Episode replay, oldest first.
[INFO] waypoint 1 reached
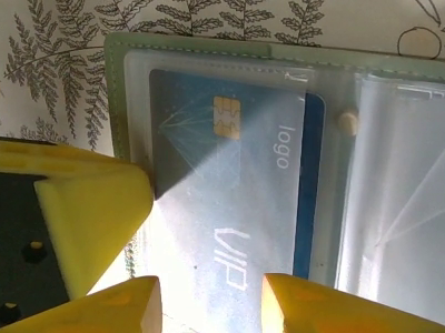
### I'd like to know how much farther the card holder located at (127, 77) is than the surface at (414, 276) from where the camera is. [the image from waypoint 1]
around 4.0 cm

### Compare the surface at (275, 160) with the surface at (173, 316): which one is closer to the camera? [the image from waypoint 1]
the surface at (275, 160)

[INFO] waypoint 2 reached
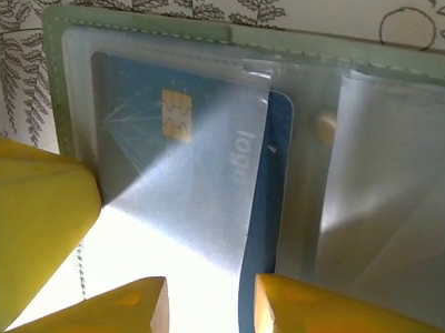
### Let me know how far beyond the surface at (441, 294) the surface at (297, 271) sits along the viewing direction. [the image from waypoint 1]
around 2.1 cm

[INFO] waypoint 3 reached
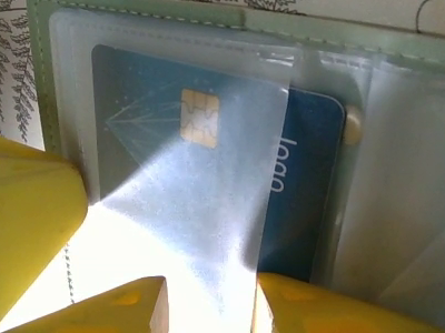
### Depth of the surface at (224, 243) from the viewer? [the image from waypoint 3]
around 9.6 cm

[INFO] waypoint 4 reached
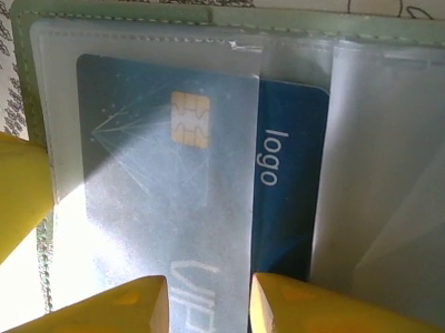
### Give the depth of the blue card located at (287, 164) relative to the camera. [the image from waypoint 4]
around 8.4 cm

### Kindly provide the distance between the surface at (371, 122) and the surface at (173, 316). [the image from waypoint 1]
around 11.5 cm

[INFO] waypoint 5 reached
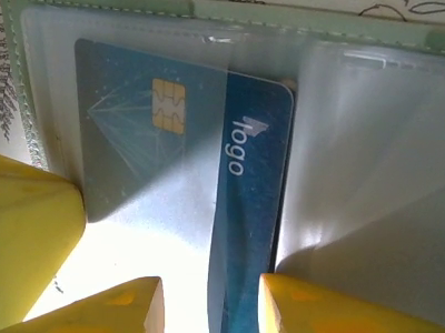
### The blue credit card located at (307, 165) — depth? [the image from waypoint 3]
around 7.9 cm

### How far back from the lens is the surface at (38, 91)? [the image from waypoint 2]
around 13.5 cm

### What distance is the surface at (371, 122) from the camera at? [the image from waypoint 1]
around 9.4 cm

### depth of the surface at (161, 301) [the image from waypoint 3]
around 8.5 cm

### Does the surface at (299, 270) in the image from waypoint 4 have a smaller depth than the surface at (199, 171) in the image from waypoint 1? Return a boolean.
true

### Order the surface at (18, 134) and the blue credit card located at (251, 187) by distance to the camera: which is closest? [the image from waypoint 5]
the blue credit card located at (251, 187)

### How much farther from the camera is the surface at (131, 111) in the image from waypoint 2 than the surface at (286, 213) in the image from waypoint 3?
2.3 cm

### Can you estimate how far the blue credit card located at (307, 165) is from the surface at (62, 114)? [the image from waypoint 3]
around 6.7 cm

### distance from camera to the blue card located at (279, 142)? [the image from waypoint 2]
around 8.6 cm

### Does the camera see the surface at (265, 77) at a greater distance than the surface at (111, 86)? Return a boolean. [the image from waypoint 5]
false

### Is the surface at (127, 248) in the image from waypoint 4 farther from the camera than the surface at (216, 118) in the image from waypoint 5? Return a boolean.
true

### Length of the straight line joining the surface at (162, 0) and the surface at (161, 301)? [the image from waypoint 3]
around 6.0 cm

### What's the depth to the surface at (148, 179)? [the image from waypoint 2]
around 11.2 cm

